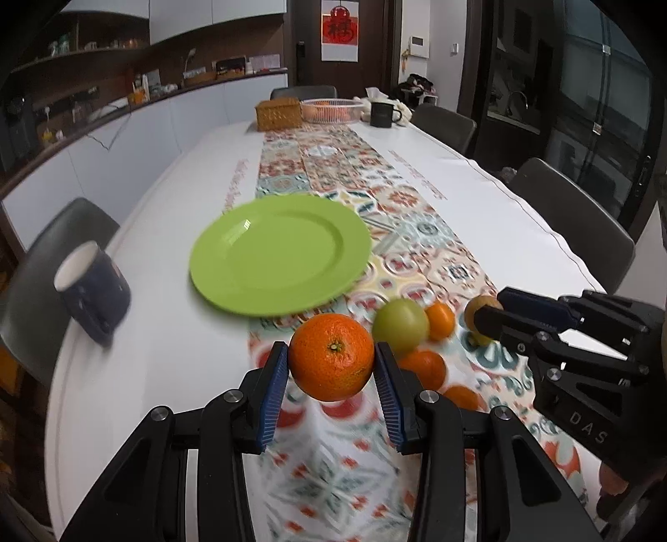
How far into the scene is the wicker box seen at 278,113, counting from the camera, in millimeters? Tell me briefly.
The depth is 717 mm.
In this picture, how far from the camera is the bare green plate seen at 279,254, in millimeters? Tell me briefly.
About 298 mm.
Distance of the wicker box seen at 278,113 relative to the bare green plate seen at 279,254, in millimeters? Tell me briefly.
Straight line: 695 mm.
